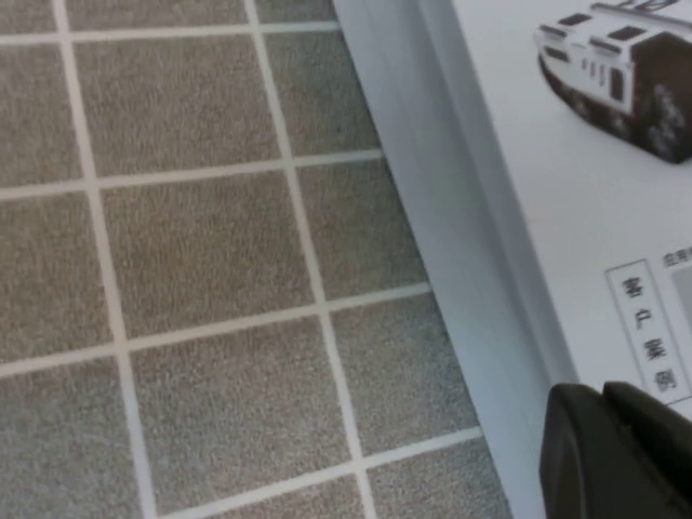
Which is closer to where the photo was taken from, the spot at pixel 647,427 or the spot at pixel 408,343? Use a full sentence.
Between the spot at pixel 647,427 and the spot at pixel 408,343, the one closer to the camera is the spot at pixel 647,427.
Range to the spot at pixel 87,211? Use cm. Use a full sentence.
In this image, the depth of the spot at pixel 87,211 is roughly 18.4 cm.
Estimate the extra distance from the camera to the spot at pixel 258,168 compared with the spot at pixel 205,462. Use cm. Use a full sentence.
The distance from the camera to the spot at pixel 258,168 exceeds that to the spot at pixel 205,462 by 2.9 cm.
